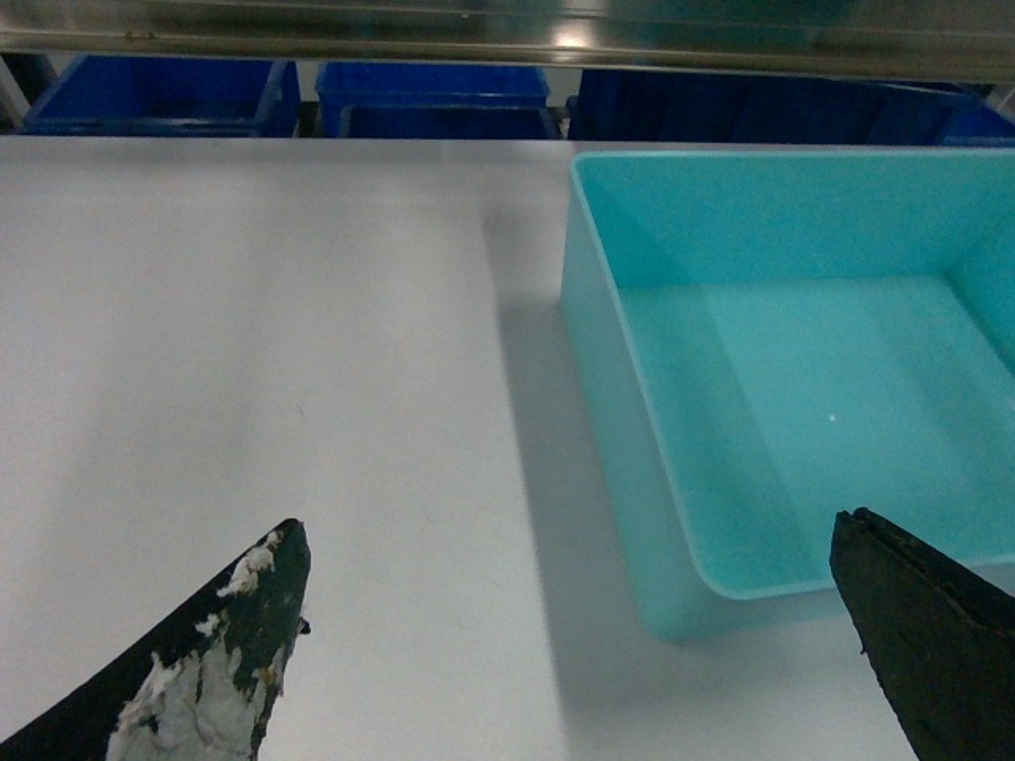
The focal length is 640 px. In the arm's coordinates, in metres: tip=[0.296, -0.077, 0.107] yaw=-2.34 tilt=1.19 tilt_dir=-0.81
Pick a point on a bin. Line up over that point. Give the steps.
Bin: at (793, 382)
Going straight down, the gripper lands at: (500, 750)
Gap right in the image ≈ 0.179 m
Gap up in the image ≈ 0.199 m
Image right, in the arm's axes = (cos(yaw), sin(yaw)) = (cos(-2.34), sin(-2.34)) = (-0.696, -0.718)
Image up, in the arm's axes = (-sin(yaw), cos(yaw)) = (0.718, -0.696)
Move = gap right × image right + gap up × image up = 0.179 × (-0.696, -0.718) + 0.199 × (0.718, -0.696) = (0.018, -0.267) m
Goal = tip + move = (0.296, -0.077) + (0.018, -0.267) = (0.314, -0.344) m
Length of the move = √(0.018² + (-0.267)²) = 0.268 m
Lined up already (within 0.02 m)? 0.268 ≥ 0.02, so no
